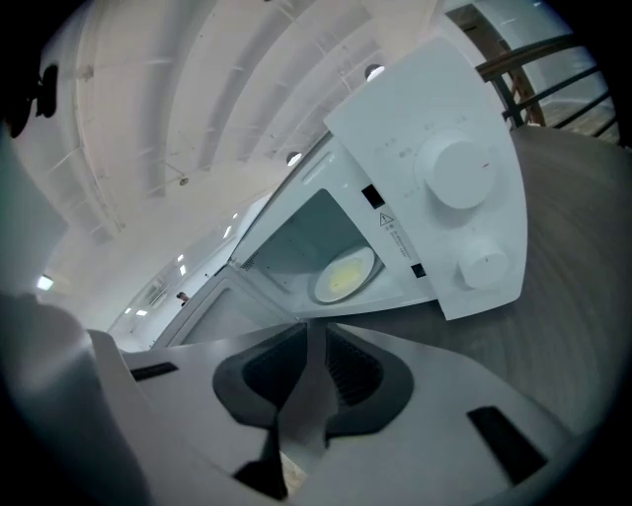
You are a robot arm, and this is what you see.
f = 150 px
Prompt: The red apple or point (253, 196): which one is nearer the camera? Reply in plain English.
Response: I don't see a red apple.

Prompt: Give a pixel on a plate, and its distance along the optical axis in cm.
Response: (347, 274), 32.1 cm

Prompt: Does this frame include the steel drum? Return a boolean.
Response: false

